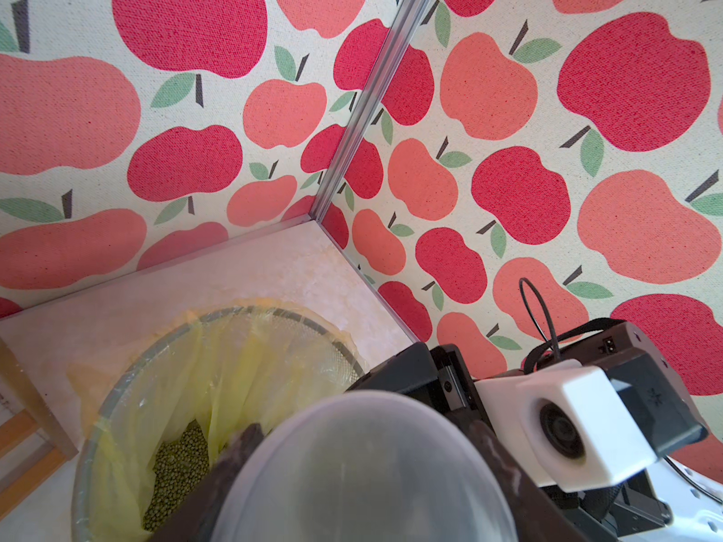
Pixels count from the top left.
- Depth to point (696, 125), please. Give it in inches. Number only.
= 15.8
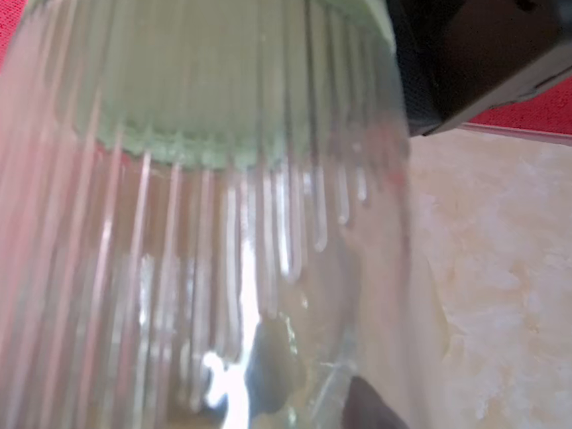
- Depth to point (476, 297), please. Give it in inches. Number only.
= 20.8
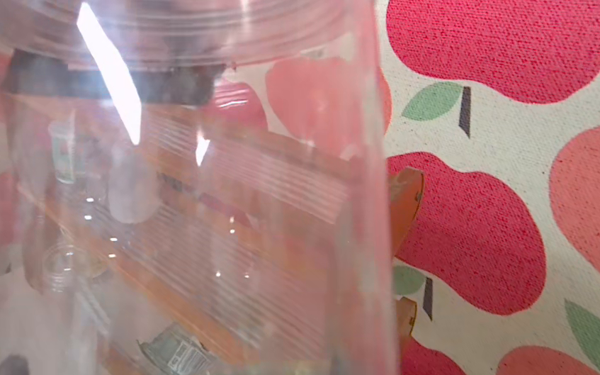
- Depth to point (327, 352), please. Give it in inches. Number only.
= 2.7
